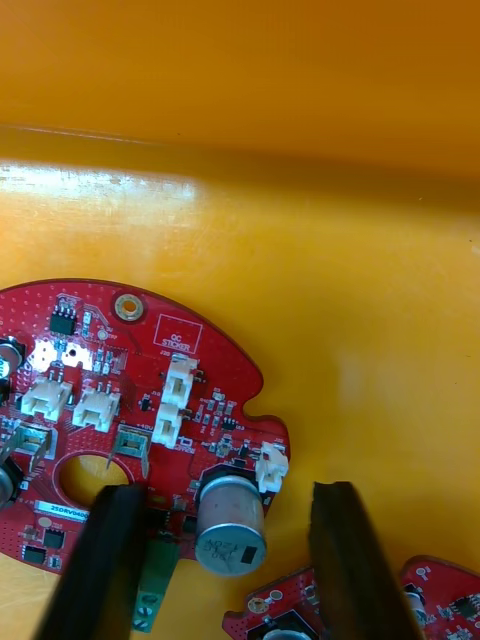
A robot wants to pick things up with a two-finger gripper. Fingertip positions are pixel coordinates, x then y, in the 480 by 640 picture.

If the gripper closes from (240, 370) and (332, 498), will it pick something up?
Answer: No

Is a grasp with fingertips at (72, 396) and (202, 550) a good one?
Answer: No

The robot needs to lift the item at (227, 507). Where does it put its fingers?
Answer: [[215, 441], [274, 547]]

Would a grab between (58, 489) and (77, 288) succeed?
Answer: Yes

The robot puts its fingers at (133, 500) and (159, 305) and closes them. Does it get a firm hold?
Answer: No

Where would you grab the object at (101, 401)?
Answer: [[38, 468], [120, 318]]

